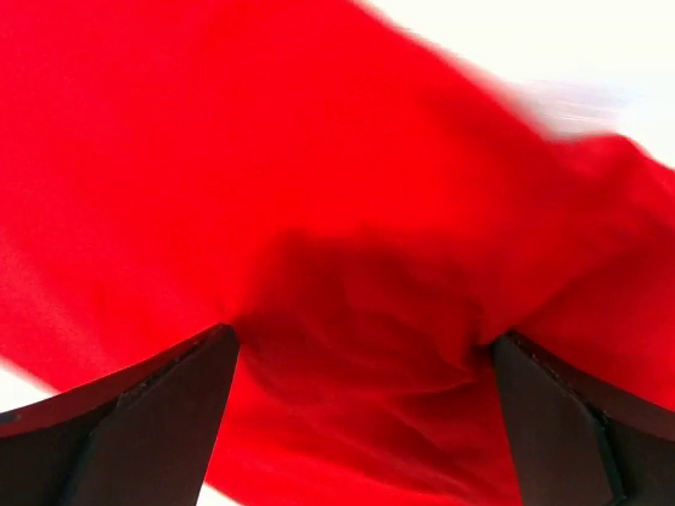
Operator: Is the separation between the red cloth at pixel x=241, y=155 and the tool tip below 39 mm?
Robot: No
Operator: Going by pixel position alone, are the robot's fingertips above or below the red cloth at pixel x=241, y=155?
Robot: Below
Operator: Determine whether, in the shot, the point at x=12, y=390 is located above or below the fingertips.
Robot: Below
